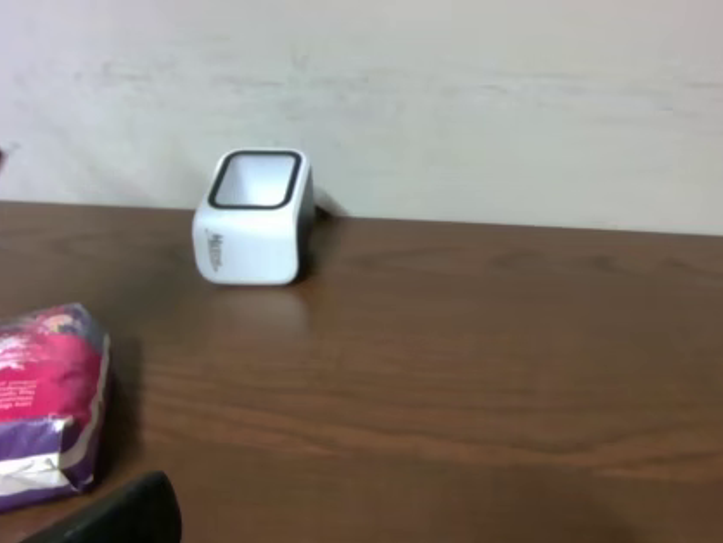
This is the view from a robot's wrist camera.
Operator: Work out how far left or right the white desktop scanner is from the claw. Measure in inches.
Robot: left: 6.4
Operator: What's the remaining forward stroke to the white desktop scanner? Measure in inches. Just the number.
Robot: 15.0
